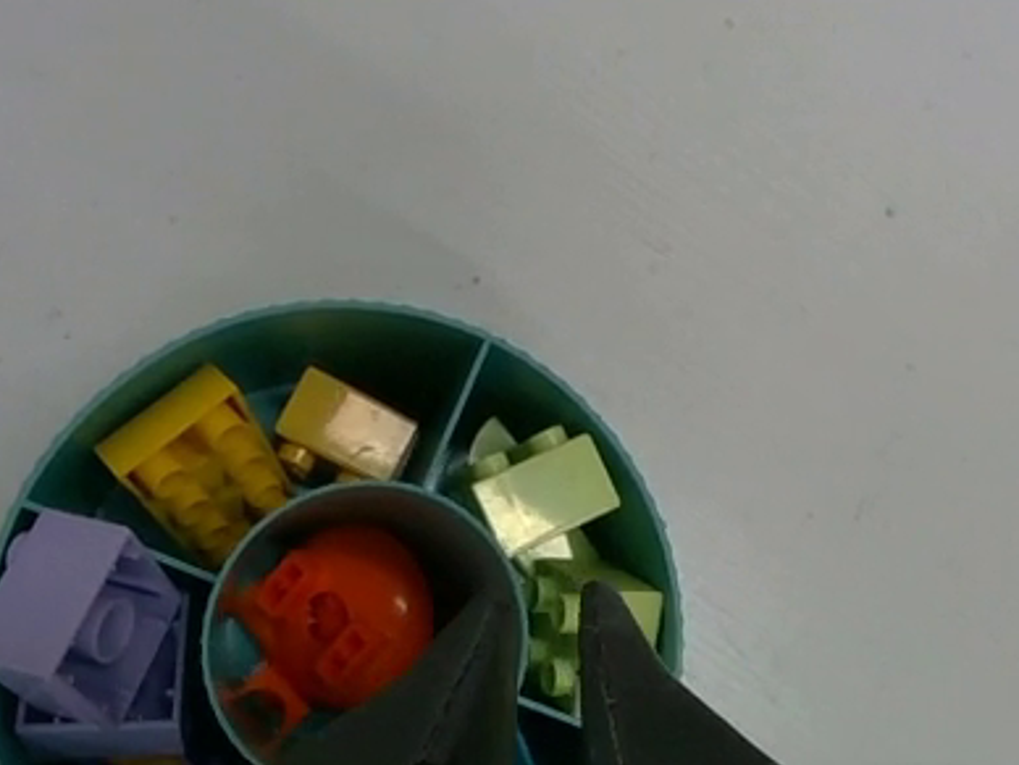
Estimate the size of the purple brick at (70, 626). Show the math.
Physical size ≈ 3.8 cm
Opposite edges: (26, 702), (126, 532)
Apparent size = √((126 - 26)² + (702 - 532)²) = 197 px
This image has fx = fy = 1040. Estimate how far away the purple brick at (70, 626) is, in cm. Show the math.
Depth = focal length × physical size / apparent size = 1040 × 3.8 / 197 = 20.1 cm
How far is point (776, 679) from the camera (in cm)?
35.3
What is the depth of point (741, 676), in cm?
35.0
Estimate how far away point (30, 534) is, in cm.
19.9
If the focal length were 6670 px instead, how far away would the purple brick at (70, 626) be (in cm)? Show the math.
Depth = focal length × physical size / apparent size = 6670 × 3.8 / 197 = 128.7 cm
